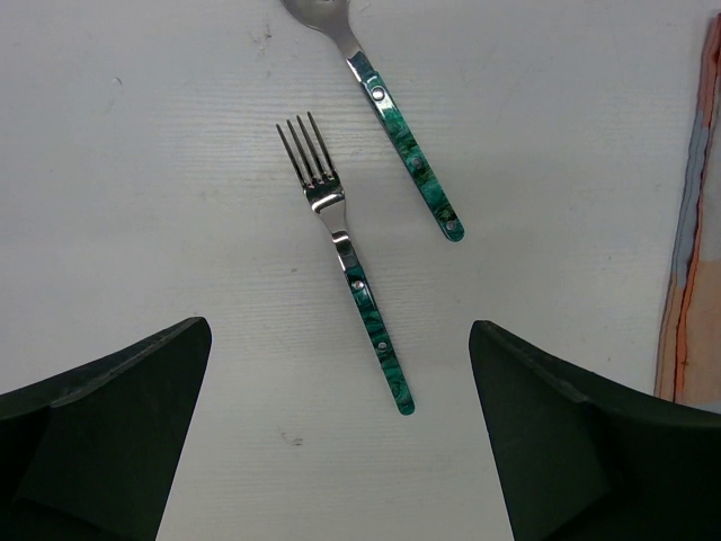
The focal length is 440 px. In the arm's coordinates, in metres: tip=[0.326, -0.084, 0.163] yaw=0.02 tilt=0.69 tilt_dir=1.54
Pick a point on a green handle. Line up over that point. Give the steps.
Green handle: at (386, 109)
Spot straight below the gripper: (339, 262)
Offset right in the image ≈ 0.029 m
Offset up in the image ≈ 0.094 m
Image right, in the arm's axes = (cos(yaw), sin(yaw)) = (cos(0.02), sin(0.02)) = (1.000, 0.020)
Image up, in the arm's axes = (-sin(yaw), cos(yaw)) = (-0.020, 1.000)
Move = offset right · image right + offset up · image up = 0.029 · (1.000, 0.020) + 0.094 · (-0.020, 1.000) = (0.027, 0.095) m
Goal = tip + move = (0.326, -0.084) + (0.027, 0.095) = (0.353, 0.011) m
Distance to move = √(0.027² + 0.095²) = 0.099 m
Lined up already (within 0.02 m)? 0.099 ≥ 0.02, so no
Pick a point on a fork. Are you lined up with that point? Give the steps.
Fork: at (321, 186)
Spot straight below the gripper: (339, 262)
Offset right in the image ≈ -0.011 m
Offset up in the image ≈ 0.049 m
Image right, in the arm's axes = (cos(yaw), sin(yaw)) = (cos(0.02), sin(0.02)) = (1.000, 0.020)
Image up, in the arm's axes = (-sin(yaw), cos(yaw)) = (-0.020, 1.000)
Move = offset right · image right + offset up · image up = -0.011 · (1.000, 0.020) + 0.049 · (-0.020, 1.000) = (-0.012, 0.049) m
Goal = tip + move = (0.326, -0.084) + (-0.012, 0.049) = (0.314, -0.035) m
Distance to move = √((-0.012)² + 0.049²) = 0.050 m
Lined up (within 0.02 m)? 0.050 ≥ 0.02, so no
